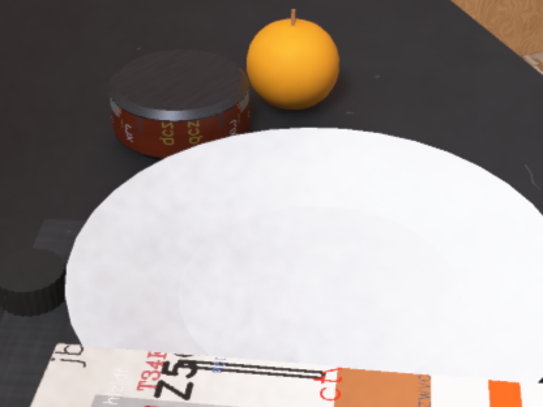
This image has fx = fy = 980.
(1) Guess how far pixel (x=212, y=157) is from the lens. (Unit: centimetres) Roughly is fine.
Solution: approx. 56cm
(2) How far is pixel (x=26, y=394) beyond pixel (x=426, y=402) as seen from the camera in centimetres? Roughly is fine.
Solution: approx. 14cm
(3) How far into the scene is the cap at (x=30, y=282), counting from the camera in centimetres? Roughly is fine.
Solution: approx. 48cm
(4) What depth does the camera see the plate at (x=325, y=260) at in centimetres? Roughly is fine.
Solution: approx. 51cm
